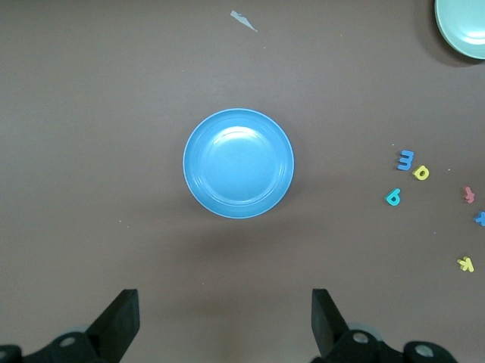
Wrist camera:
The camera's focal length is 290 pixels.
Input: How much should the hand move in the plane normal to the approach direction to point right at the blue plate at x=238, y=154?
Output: 0.1 inches left, 3.3 inches up
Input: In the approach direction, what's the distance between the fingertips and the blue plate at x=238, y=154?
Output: 15.1 inches
